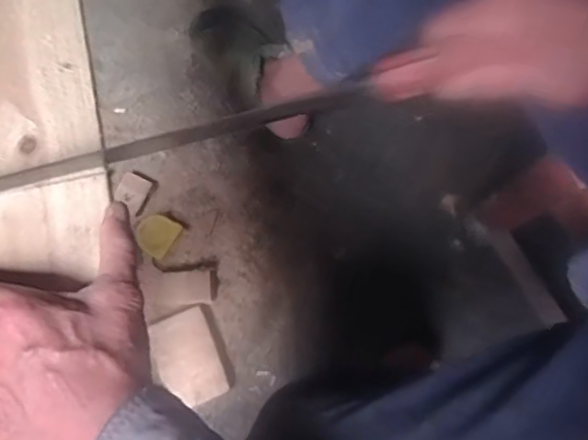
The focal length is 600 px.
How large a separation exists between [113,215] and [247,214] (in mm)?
517

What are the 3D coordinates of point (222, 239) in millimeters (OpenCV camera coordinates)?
(-106, 28, 874)

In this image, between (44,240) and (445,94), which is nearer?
(445,94)

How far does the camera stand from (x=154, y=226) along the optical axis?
0.850 m

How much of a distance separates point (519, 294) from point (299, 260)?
0.310 meters

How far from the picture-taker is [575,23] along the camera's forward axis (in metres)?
0.293

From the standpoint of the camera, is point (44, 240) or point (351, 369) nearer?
point (44, 240)

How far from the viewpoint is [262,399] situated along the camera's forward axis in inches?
32.39

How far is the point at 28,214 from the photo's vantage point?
1.251 feet

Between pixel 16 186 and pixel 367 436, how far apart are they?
0.273 metres

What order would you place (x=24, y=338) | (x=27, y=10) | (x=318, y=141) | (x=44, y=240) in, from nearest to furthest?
(x=24, y=338), (x=44, y=240), (x=27, y=10), (x=318, y=141)

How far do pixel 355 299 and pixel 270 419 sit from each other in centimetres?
52.4

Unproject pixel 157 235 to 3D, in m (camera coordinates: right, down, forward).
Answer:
(-0.194, 0.022, 0.845)

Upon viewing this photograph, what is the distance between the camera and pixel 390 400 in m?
0.397

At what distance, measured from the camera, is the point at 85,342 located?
328 mm

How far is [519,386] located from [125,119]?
0.697m

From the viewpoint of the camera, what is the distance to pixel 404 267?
0.888 m

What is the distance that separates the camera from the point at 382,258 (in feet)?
2.926

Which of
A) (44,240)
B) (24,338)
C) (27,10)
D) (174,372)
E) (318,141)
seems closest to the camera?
(24,338)

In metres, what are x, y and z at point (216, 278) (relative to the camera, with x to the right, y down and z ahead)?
(-0.111, 0.083, 0.854)

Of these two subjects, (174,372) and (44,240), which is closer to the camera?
(44,240)

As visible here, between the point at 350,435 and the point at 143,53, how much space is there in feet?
2.423

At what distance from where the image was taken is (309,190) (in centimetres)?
90.5
